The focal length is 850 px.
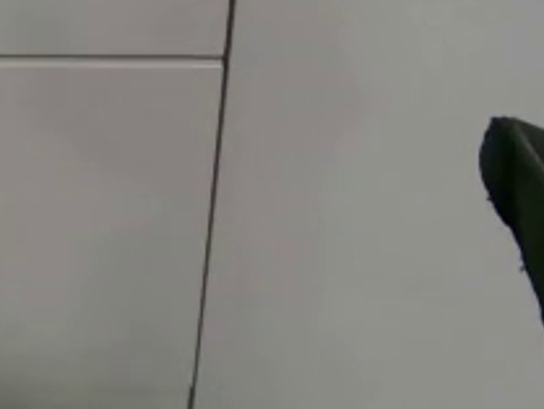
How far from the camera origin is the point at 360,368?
52.4cm

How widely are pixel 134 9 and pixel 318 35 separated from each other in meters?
0.072

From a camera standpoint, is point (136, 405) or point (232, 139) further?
point (136, 405)

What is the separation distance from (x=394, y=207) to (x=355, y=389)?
171 mm

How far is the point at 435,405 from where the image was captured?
1.873ft

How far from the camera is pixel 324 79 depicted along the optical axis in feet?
1.143

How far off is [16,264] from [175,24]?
0.529ft

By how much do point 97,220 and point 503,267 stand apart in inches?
8.17

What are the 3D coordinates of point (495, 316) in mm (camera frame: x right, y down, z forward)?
(117, 60, 496)

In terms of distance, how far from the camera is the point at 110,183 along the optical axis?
37.6cm

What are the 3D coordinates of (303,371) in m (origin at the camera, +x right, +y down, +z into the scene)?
(0.015, 0.098, 0.520)

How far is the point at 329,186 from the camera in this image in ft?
1.300

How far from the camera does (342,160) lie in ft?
1.265

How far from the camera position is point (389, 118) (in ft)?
1.213

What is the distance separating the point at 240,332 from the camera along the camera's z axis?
48.0 cm

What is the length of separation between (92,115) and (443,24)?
0.461 feet

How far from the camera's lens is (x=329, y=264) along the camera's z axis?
1.446 ft

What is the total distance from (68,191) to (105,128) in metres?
0.042

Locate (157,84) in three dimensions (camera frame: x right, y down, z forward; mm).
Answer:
(-46, -48, 336)
